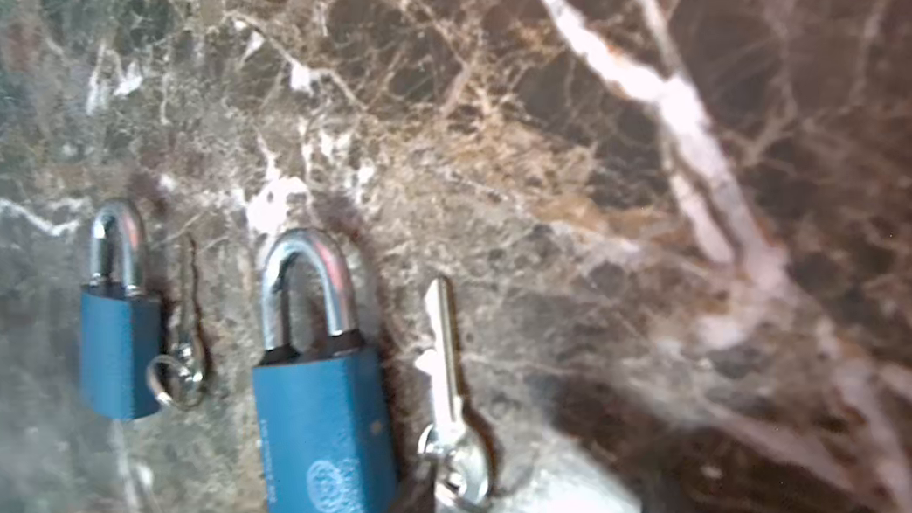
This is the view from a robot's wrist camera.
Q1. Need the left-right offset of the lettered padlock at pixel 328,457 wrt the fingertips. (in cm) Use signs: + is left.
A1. 4.2

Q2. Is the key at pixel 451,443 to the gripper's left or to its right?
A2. left

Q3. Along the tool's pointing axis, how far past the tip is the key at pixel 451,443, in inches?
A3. 0.9

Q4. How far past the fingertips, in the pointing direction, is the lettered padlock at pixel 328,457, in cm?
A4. 2.4

